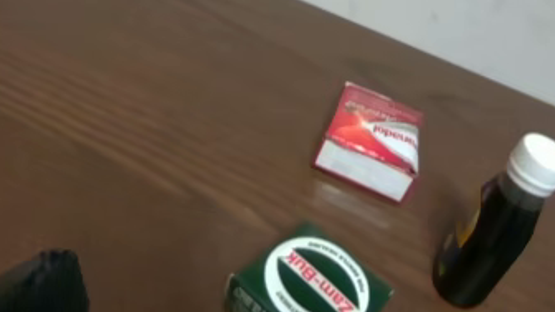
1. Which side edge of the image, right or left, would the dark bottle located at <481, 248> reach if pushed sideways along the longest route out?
left
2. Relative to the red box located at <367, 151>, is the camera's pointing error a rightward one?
no
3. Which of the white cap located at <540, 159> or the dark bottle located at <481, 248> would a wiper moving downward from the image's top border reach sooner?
the white cap
